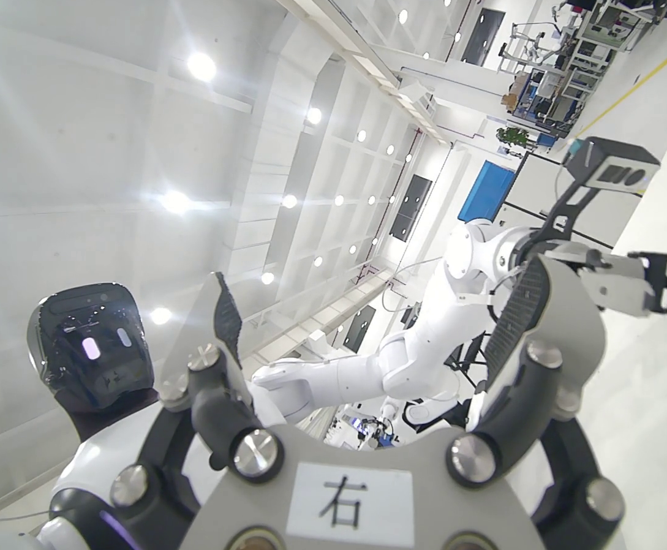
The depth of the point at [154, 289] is 372.9 centimeters.
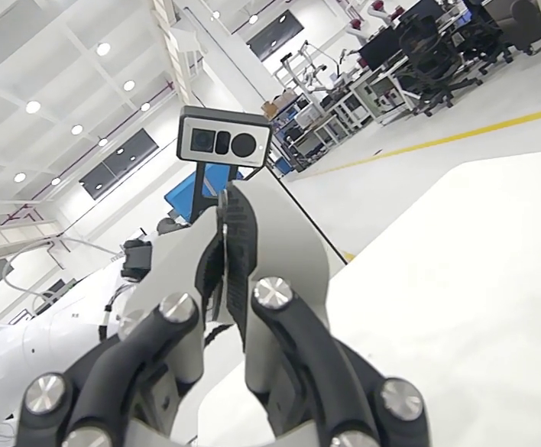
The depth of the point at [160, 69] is 581.8 centimeters.
